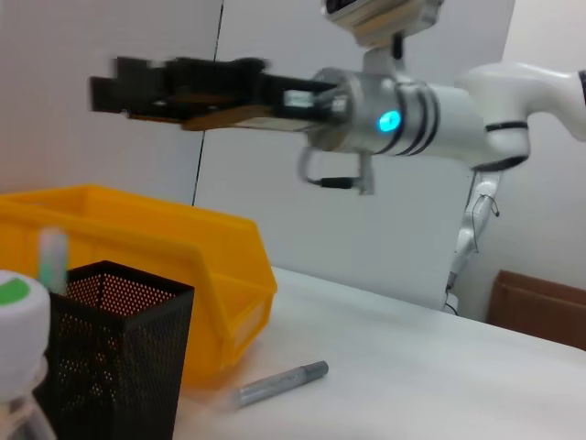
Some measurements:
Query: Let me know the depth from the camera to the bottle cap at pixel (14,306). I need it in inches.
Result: Estimated at 4.4 inches.
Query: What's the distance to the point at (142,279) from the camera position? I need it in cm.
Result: Its depth is about 36.8 centimetres.
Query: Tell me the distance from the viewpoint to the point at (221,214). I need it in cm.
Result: The camera is 54.7 centimetres from the point at (221,214).
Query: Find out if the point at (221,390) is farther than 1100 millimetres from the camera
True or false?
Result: false
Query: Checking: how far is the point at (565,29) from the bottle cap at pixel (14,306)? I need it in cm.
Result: I'd say 277.9 centimetres.
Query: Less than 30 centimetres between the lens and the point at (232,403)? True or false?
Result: false
